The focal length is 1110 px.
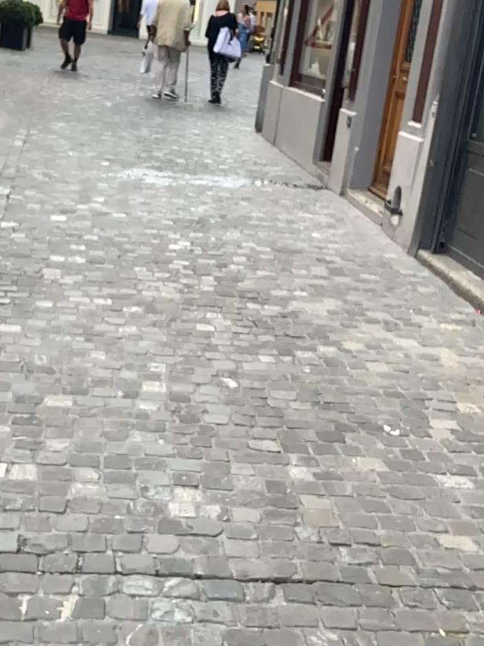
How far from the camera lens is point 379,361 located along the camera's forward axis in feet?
15.4

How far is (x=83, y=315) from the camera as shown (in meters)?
4.69

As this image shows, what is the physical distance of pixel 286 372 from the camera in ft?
14.4

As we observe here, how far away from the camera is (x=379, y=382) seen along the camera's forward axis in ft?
14.5

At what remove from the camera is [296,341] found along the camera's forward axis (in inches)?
189

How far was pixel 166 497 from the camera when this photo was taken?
319 centimetres

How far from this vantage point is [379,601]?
9.09 ft

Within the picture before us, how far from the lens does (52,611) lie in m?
2.55

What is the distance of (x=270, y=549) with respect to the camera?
9.73 feet
